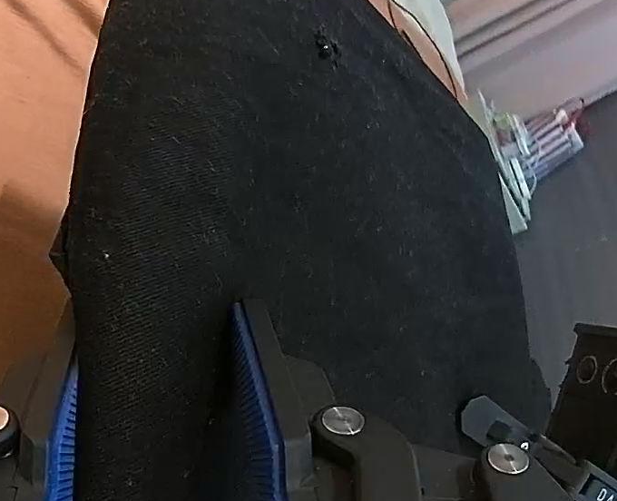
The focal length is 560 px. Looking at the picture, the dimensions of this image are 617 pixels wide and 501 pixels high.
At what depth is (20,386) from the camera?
82 millimetres

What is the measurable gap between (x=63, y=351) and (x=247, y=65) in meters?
0.09

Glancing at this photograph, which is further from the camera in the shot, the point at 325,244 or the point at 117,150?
the point at 325,244

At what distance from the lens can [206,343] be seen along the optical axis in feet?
0.38

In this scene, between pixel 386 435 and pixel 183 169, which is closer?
pixel 386 435

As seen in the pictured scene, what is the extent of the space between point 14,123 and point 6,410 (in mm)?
199

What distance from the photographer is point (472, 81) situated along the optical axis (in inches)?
76.64

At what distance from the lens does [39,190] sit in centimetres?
23.2

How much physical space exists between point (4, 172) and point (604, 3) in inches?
79.46

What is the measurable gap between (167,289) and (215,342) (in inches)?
0.66

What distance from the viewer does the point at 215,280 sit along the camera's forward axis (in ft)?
0.40

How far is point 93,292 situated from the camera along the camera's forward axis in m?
0.10

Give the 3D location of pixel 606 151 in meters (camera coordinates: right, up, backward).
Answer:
(1.232, 0.335, -2.012)

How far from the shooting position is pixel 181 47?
0.416 ft

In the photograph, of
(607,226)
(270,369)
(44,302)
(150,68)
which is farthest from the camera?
(607,226)

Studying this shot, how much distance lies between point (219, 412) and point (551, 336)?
200.7cm

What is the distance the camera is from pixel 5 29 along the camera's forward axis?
23.9 centimetres

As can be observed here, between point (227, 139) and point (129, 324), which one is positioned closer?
point (129, 324)

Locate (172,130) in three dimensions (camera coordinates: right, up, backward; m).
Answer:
(-0.030, 0.027, -0.119)

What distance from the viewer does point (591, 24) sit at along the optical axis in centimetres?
170.4

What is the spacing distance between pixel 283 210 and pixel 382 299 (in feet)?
0.19

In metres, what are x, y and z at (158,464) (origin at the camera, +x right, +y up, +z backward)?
(-0.026, -0.042, -0.099)

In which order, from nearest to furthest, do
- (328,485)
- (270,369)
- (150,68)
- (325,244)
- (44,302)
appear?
(328,485), (270,369), (150,68), (325,244), (44,302)
